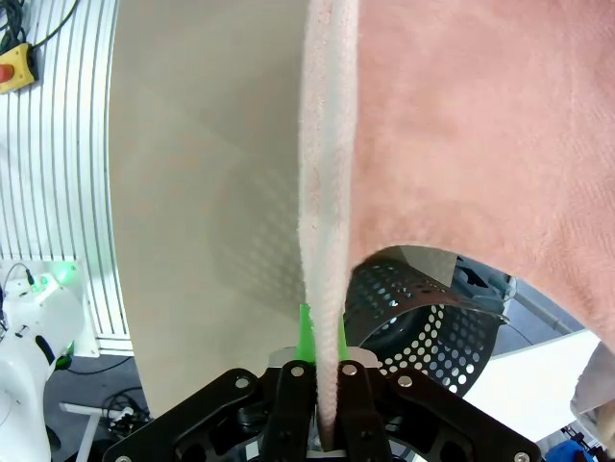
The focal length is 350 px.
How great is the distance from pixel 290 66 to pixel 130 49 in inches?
9.29

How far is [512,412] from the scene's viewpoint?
89.4 cm

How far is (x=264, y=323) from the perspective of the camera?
579 millimetres

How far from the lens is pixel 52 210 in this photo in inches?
22.23

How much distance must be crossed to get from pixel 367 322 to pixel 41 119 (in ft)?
2.250

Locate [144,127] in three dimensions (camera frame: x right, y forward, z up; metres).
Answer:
(-0.234, 0.440, 0.156)

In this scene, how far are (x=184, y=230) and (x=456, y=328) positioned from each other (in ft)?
1.520

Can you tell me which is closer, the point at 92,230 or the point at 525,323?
the point at 92,230

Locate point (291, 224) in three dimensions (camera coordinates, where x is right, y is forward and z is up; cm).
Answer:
(-2.7, 53.2, 2.0)

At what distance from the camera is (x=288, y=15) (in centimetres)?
42.8

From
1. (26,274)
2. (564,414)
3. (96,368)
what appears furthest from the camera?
(96,368)

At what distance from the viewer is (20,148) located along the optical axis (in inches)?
20.05

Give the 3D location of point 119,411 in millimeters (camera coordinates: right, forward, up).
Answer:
(-1072, 1589, -982)

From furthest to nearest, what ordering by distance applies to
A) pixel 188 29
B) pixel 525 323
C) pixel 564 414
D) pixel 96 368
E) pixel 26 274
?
1. pixel 525 323
2. pixel 96 368
3. pixel 564 414
4. pixel 26 274
5. pixel 188 29

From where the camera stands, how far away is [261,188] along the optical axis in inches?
19.86

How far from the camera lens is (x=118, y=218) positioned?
47.3cm

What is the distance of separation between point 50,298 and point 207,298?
1.146ft

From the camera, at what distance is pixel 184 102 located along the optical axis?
1.448 feet

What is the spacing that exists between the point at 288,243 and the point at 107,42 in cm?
50.3

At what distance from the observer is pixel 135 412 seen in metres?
1.585

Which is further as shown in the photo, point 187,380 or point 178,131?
point 187,380

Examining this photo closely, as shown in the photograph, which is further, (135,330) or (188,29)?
(135,330)

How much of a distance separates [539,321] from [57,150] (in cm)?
237.2
